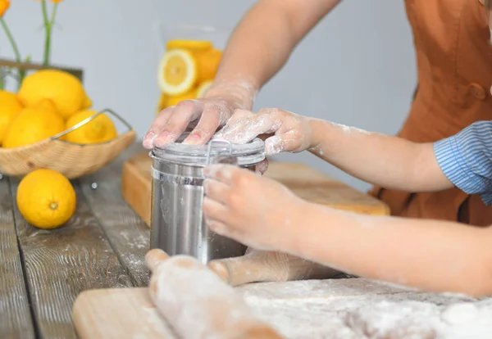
<question>Not the length, the width: how wide is the clear glass jar? Give it in centimetres.</question>
<answer>9.7 centimeters</answer>
<question>10 centimeters wide hole, the lemon in basket at column 54, row 92 pass or not
True or false?</question>
<answer>true</answer>
<question>What is the longest dimension of the lemon in basket at column 54, row 92? Give it in centimetres.</question>
<answer>9.4 centimeters</answer>
<question>From this photo, how wide is the metal canister? Give it in centimetres.</question>
<answer>11.3 centimeters</answer>
